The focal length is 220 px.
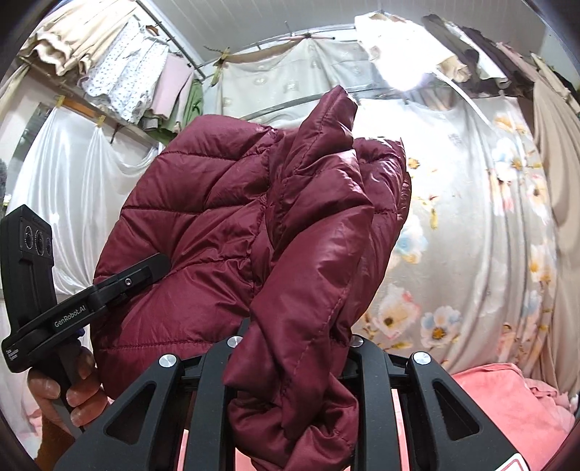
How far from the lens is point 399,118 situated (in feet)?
2.31

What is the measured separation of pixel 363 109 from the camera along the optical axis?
74.4cm

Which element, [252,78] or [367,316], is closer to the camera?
[367,316]

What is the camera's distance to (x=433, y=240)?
2.060 ft

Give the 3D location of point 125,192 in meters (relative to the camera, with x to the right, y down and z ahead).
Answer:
(-0.807, -0.245, 0.855)

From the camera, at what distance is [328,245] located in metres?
0.07

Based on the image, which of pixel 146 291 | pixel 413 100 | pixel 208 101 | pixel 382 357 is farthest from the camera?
pixel 208 101

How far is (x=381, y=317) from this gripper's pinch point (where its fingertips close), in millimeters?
650

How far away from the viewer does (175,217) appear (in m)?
0.17

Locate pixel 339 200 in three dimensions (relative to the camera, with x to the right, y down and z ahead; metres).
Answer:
(0.018, -0.016, 0.083)

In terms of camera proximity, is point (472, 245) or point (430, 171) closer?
point (472, 245)

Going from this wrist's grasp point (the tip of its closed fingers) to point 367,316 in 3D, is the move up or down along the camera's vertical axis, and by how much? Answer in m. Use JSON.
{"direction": "down", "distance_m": 0.207}

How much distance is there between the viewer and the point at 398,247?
0.66 metres

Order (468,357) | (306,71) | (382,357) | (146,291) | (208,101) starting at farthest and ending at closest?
(208,101)
(306,71)
(468,357)
(146,291)
(382,357)

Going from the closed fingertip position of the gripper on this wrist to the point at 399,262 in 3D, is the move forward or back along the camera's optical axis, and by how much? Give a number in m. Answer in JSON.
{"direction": "forward", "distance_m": 0.530}

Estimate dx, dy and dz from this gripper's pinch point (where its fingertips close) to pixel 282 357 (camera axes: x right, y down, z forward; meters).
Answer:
(-0.004, -0.003, -0.070)

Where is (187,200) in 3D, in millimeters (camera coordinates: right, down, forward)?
(-89, -36, 177)

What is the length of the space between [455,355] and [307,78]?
141.0cm

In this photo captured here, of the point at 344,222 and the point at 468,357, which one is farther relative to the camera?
the point at 468,357

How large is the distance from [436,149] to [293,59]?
0.95 m

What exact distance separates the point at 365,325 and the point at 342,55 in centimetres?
133.3

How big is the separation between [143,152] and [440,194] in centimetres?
136.7

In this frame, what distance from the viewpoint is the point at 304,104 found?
0.91 m

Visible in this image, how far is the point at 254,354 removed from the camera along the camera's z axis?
6.1 cm

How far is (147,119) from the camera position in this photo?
865 mm

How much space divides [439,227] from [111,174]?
4.532 ft

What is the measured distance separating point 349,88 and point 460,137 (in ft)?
1.82
